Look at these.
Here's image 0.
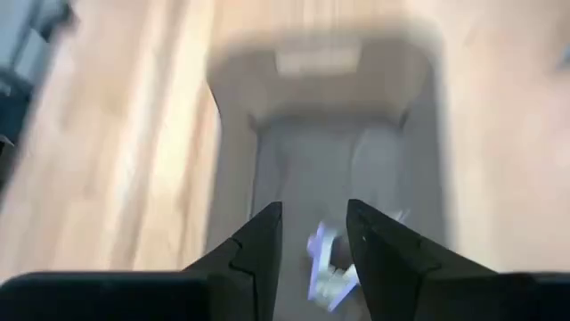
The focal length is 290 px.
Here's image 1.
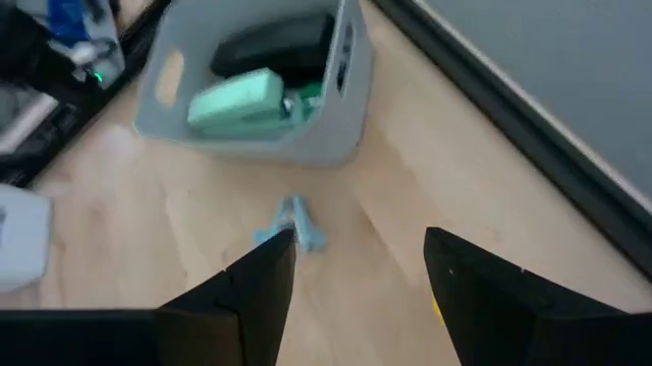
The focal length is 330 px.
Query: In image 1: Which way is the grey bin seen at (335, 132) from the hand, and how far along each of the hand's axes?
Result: 5 millimeters to the left / 6 millimeters up / 147 millimeters forward
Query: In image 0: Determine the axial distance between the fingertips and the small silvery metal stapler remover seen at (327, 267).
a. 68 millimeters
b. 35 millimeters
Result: a
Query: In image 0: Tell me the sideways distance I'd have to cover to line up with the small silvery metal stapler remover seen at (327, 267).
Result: 18 millimeters to the right
